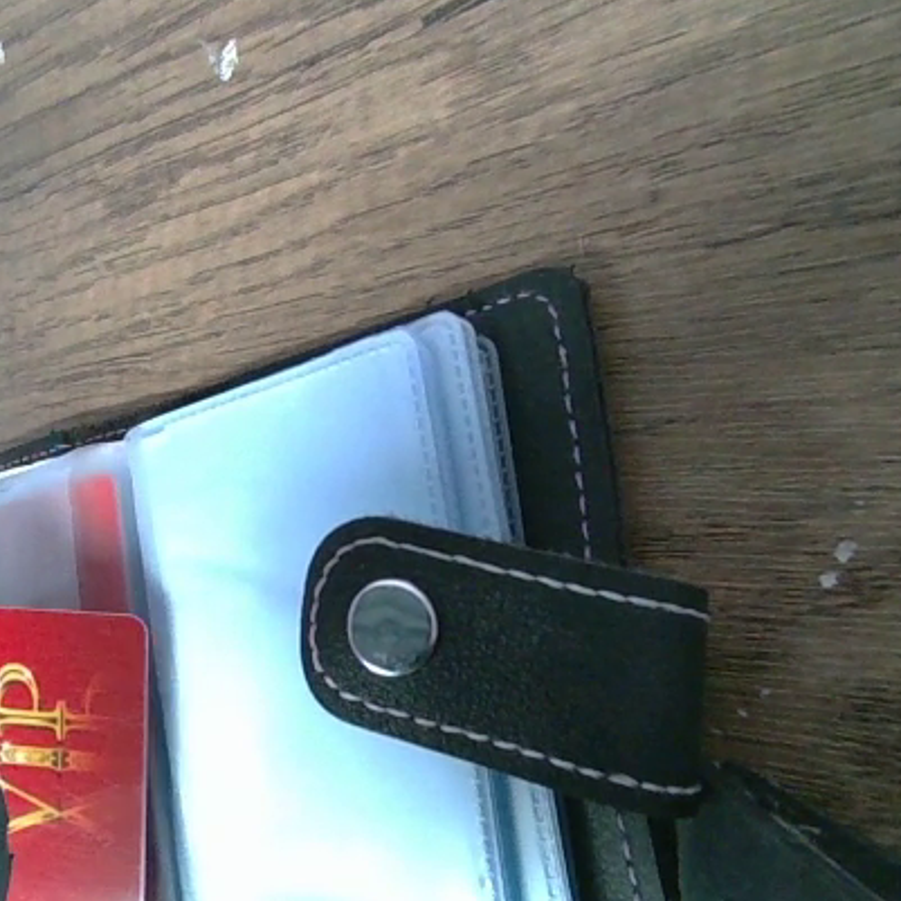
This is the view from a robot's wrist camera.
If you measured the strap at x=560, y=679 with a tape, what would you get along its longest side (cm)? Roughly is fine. approx. 4 cm
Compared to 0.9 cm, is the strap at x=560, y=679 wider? yes
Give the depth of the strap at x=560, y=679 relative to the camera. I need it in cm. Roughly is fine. approx. 8 cm
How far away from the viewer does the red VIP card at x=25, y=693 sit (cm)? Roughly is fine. approx. 14 cm
